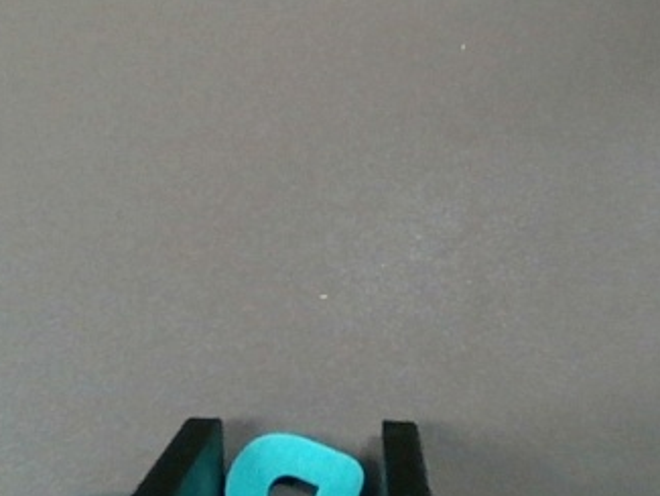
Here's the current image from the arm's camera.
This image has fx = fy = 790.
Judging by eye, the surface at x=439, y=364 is 16.6 cm from the camera.
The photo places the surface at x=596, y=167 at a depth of 17.8 cm.
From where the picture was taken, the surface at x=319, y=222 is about 17.4 cm away.
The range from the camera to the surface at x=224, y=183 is 17.5 cm.
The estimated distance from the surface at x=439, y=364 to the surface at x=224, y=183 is 6.1 cm.
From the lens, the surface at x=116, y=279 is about 16.9 cm away.
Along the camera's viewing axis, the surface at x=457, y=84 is 18.3 cm out.
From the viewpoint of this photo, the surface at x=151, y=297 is 16.8 cm away.
